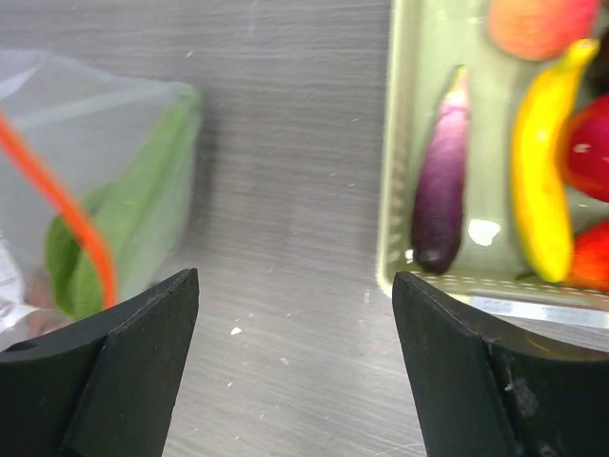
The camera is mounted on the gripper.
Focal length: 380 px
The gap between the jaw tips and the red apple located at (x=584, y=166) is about 9.0 inches.
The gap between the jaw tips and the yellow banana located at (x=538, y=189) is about 9.2 inches.
